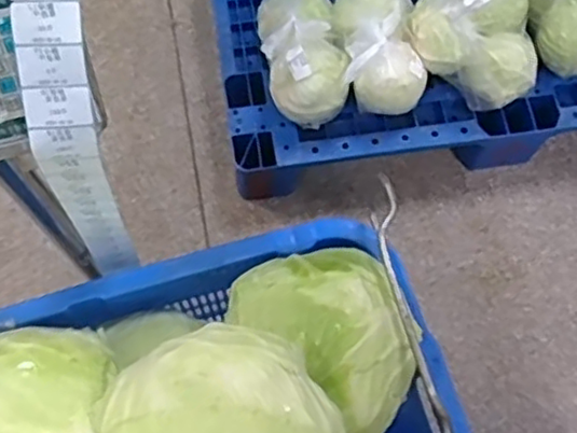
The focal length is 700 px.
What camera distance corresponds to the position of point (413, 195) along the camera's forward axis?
4.295 feet

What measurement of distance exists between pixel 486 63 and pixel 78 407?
80.3 centimetres

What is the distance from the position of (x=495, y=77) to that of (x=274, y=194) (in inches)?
17.05

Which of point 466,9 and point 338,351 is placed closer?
point 338,351

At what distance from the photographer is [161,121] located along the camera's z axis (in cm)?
135.0

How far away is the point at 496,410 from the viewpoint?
45.97 inches

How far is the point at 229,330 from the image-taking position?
58.9 cm

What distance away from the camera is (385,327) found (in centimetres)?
66.8

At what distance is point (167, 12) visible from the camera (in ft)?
4.74

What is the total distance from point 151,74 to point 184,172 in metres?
0.23

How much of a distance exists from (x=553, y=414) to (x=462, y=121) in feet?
1.67

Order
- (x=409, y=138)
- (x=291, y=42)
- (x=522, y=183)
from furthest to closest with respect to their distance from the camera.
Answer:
(x=522, y=183) → (x=409, y=138) → (x=291, y=42)

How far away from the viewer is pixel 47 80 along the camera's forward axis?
0.53 metres

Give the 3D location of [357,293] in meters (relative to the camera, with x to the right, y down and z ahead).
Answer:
(0.066, 0.074, 0.675)

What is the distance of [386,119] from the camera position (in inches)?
46.52

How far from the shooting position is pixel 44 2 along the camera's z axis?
0.51 metres

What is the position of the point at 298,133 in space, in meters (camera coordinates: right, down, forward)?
(0.016, -0.142, 1.183)

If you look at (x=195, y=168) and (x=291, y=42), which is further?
(x=195, y=168)

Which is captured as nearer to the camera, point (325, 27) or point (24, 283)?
point (325, 27)

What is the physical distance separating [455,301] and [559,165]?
335 millimetres

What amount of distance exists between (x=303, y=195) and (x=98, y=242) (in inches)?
22.00

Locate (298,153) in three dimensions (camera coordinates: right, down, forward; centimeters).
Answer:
(1.6, -10.6, 117.2)

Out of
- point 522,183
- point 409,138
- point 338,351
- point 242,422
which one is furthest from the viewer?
point 522,183
